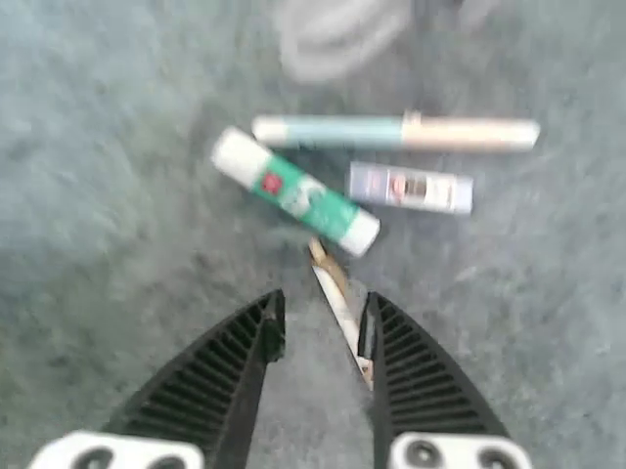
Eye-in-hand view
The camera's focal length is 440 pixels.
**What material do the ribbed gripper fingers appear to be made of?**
The ribbed gripper fingers appear to be made of a flexible rubber or plastic.

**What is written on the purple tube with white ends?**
The tube with white ends is green rather than purple, and its markings are too blurred to read.

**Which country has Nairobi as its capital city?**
Nairobi is the capital city of Kenya.

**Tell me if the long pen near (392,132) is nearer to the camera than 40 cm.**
Yes

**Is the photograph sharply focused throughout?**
No, the photograph is rather soft and blurry, particularly toward the top.

